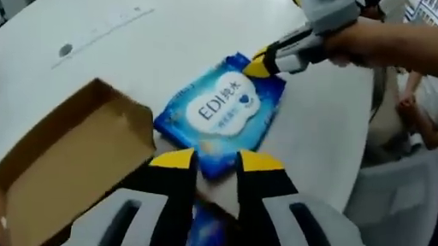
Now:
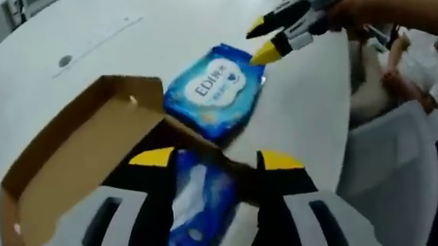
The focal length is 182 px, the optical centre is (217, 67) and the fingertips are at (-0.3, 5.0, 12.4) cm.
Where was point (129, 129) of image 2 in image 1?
[118, 151]
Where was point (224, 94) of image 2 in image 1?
[232, 120]
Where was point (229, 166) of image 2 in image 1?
[221, 213]
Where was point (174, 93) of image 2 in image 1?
[173, 111]
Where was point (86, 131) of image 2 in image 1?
[77, 137]
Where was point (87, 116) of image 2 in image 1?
[79, 120]
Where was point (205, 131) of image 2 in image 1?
[203, 164]
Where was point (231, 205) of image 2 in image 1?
out of view
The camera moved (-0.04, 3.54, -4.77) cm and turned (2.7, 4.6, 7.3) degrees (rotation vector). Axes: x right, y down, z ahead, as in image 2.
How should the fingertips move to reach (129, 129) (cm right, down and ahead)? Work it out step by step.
Same point in image 1: (118, 151)
Lens distortion: too large to triangulate
Depth by eye ≈ 17.1 cm
Right of the camera ≈ -9.4 cm
Down from the camera ≈ 6.7 cm
Offset = (right, down, depth) − fingertips = (-9.4, 6.7, 17.1) − (-0.3, 5.0, 12.4) = (-9.1, 1.7, 4.7) cm
Between the fingers? no
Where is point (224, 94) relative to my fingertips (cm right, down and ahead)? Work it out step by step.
Same point in image 1: (232, 120)
Lens distortion: small
Corrected for the turn = (232, 120) rotated by (-2.7, -4.6, -7.3) degrees = (225, 128)
Parallax in y = 128 − 94 = 34 px
Pixels from centre = 128 − 67 = 61 px
Depth = (focal length × move down − pixels from centre × move ahead) / parallax = (182 × 3.54 − 61 × (-4.77)) / 34 = (644.28 − (-290.97)) / 34 = 935.25 / 34 = 27.5 cm
Right of the camera = (x − centre x) × depth / focal length = (224 − 217) × 27.5 / 182 = 1.1 cm
Down from the camera = (y − centre y) × depth / focal length = (94 − 67) × 27.5 / 182 = 4.1 cm
Offset = (right, down, depth) − fingertips = (1.1, 4.1, 27.5) − (-0.3, 5.0, 12.4) = (1.4, -0.9, 15.1) cm
Between the fingers? no
